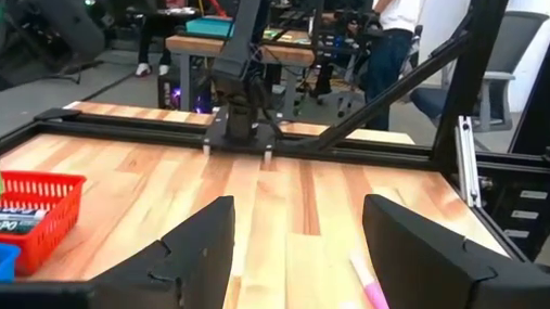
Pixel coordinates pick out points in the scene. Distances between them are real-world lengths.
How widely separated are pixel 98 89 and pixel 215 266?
3972 mm

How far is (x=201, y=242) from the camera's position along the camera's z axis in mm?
74

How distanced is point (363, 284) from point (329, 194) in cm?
18.2

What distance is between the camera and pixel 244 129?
0.609m

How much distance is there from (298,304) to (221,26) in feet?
6.186

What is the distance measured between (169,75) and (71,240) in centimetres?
219.1

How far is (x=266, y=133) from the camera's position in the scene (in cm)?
63.7

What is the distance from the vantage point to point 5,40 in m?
0.287

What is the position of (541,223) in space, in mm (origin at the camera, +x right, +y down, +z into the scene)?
(486, 127, 641)

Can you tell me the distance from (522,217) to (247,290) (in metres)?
0.561

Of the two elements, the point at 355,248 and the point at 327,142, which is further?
the point at 327,142

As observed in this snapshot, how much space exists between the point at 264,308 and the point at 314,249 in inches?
4.08

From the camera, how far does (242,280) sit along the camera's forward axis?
1.154ft

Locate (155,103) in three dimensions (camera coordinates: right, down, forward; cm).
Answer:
(-111.7, -47.7, 326.5)

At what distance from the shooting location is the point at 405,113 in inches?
118.39

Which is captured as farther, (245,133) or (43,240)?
(245,133)

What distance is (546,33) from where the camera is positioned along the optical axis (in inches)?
95.17

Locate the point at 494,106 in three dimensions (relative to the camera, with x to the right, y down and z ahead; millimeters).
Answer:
(1320, -288, 2117)

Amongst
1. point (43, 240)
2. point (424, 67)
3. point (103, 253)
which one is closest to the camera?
point (43, 240)

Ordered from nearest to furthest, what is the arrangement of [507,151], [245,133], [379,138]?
[245,133] → [379,138] → [507,151]

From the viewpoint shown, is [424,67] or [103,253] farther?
[424,67]

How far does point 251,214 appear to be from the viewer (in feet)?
1.501

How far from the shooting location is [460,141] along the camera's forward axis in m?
0.572
